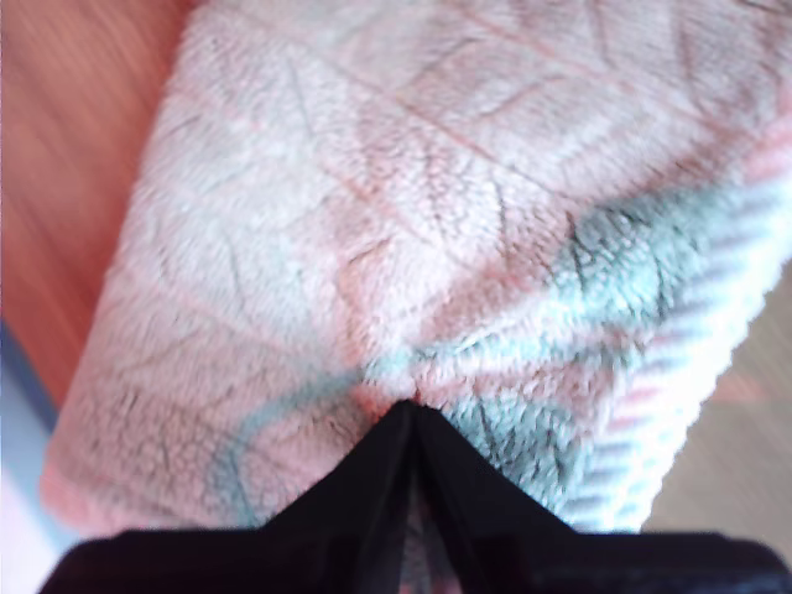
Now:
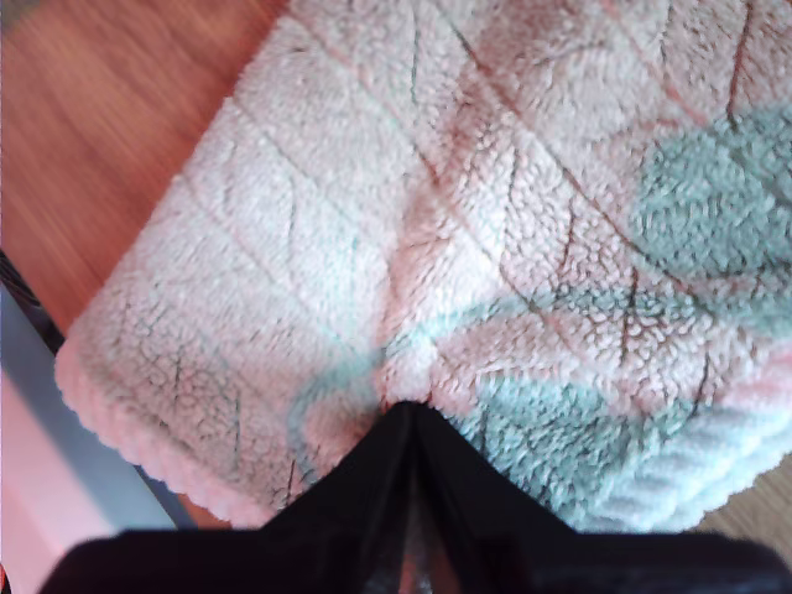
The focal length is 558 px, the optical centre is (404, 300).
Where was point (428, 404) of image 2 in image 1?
moved
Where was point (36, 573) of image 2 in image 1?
out of view
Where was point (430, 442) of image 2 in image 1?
on the gripper
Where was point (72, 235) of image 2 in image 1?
out of view
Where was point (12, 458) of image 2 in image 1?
out of view
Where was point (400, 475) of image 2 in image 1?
on the gripper
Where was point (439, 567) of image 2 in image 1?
on the gripper
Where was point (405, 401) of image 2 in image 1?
moved
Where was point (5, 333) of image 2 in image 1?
out of view
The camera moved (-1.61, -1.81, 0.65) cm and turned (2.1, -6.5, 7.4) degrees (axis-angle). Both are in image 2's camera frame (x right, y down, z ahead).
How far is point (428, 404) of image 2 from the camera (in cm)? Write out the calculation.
Match in image 1: it moved, so can't triangulate
Depth by eye ≈ 12.4 cm
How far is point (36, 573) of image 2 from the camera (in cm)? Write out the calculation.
Match in image 1: out of view, so can't triangulate
Depth by eye ≈ 18.6 cm
